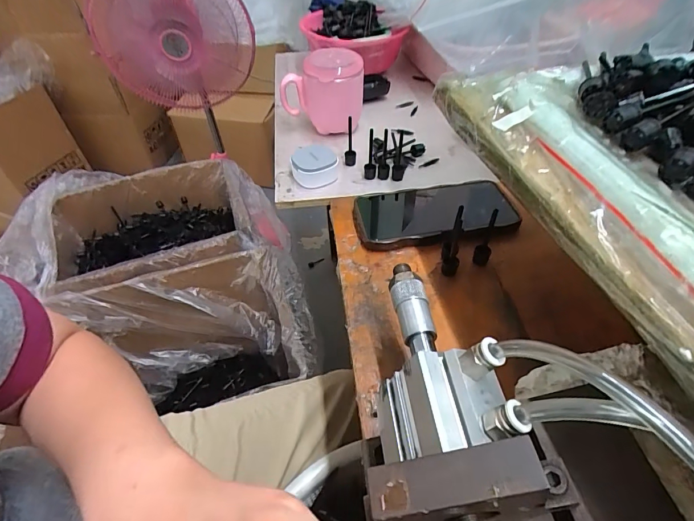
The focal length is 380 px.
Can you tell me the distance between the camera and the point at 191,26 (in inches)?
31.69

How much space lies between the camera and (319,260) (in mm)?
1344

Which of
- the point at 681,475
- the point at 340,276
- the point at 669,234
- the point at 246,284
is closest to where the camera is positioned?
the point at 669,234

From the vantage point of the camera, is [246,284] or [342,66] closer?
[342,66]

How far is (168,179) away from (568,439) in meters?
1.017

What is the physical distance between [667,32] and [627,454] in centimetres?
42.8

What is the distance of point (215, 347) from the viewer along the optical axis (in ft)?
2.885

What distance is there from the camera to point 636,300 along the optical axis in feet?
0.525

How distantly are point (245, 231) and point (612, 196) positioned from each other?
0.722m

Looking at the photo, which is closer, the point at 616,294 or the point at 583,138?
the point at 616,294

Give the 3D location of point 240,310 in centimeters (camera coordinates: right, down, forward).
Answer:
(-22.3, 10.4, 79.2)

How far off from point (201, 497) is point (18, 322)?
0.173m

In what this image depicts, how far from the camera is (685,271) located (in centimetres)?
15.3

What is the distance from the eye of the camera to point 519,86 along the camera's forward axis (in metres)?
0.269

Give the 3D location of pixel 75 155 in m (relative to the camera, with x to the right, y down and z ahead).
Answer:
(-1.117, -0.433, 1.562)

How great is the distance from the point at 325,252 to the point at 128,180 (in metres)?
0.656

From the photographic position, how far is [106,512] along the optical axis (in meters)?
0.166

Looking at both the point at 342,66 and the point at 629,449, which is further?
the point at 342,66

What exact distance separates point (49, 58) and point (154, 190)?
31.82 inches

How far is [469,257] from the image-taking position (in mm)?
365

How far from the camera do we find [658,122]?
221 millimetres

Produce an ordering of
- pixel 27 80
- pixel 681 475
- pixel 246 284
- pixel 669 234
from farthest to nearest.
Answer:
pixel 27 80 → pixel 246 284 → pixel 681 475 → pixel 669 234

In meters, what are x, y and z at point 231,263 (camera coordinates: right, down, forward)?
(-0.231, 0.006, 0.756)
